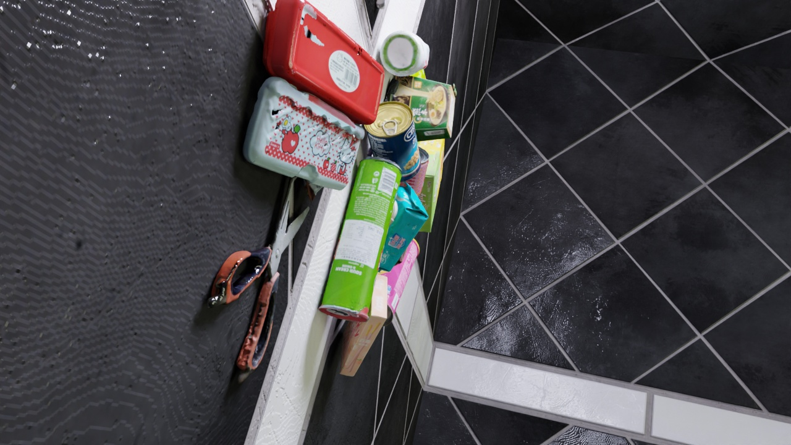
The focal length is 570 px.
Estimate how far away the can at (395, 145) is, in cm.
88.9
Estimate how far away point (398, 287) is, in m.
1.062
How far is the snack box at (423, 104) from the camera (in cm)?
102.2
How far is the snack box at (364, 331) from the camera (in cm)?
88.3
